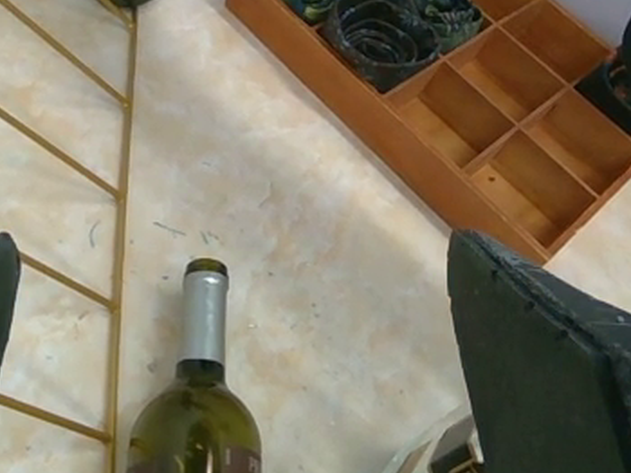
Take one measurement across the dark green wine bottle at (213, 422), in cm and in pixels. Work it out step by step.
Physical size ≈ 6.4 cm
Edge pixels: (138, 419), (255, 424)
Size in the image = √((255 - 138)² + (424 - 419)²) = 117 px
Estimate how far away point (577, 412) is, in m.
0.094
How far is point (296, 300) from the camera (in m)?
0.552
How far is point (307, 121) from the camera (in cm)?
65.2
